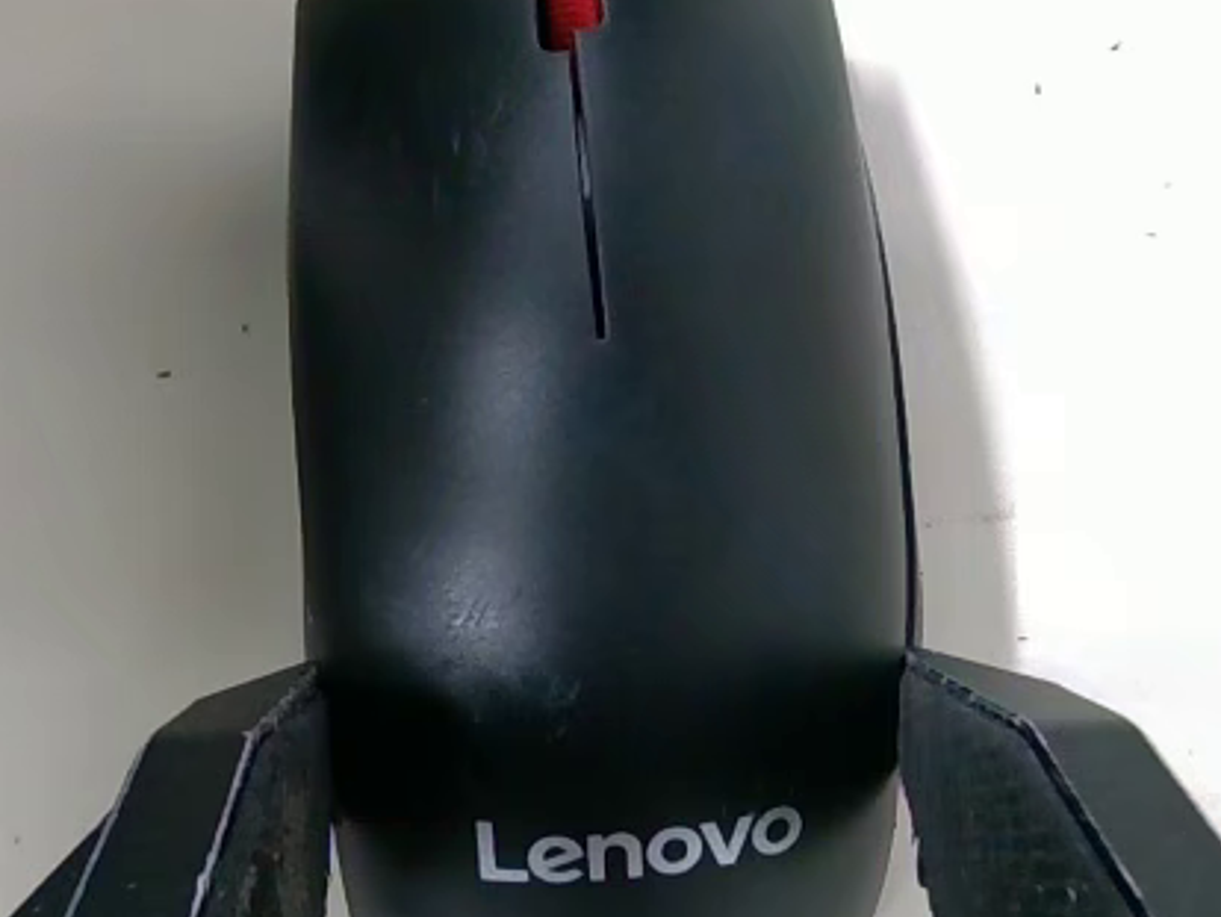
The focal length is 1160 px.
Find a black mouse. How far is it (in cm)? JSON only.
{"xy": [600, 420], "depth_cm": 9.3}
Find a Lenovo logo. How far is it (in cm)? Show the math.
Position in the image: (670, 850)
Endpoints: (479, 854), (797, 838)
Span in pixels = √((797 - 479)² + (854 - 838)²) = 318 px
Physical span ≈ 2.5 cm
Distance from the camera = focal length · physical span / span in pixels = 1160 · 2.5 / 318 = 9.1 cm
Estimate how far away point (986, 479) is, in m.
0.13
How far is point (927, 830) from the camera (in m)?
0.09
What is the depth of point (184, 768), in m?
0.07
